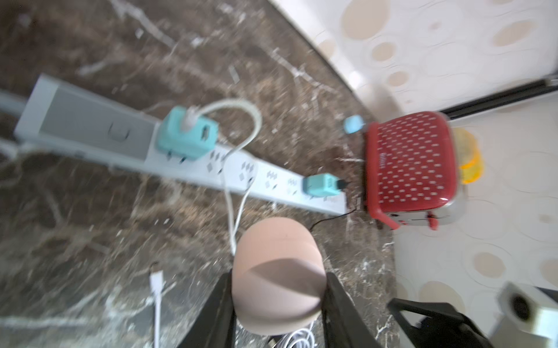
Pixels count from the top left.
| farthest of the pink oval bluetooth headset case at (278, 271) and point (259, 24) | point (259, 24) |
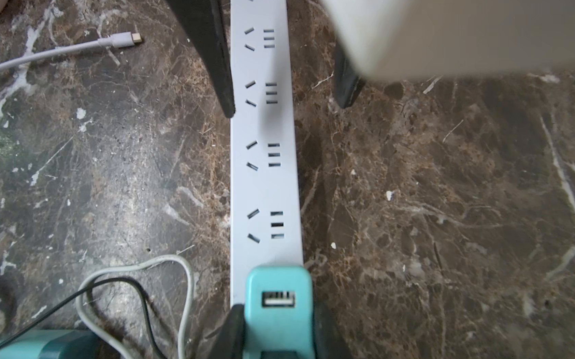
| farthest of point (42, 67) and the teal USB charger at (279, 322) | point (42, 67) |
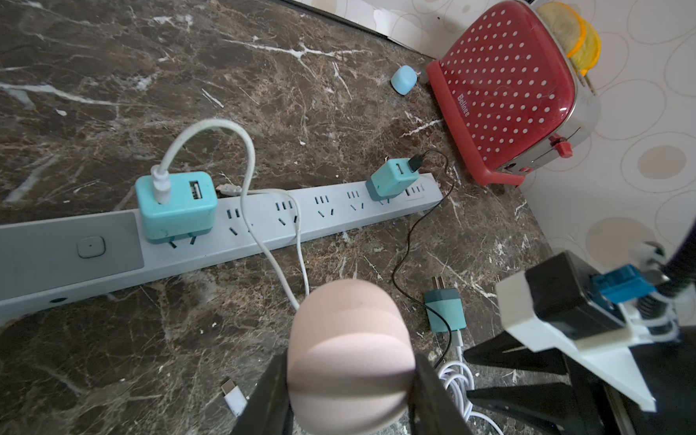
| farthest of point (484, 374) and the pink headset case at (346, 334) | point (484, 374) |
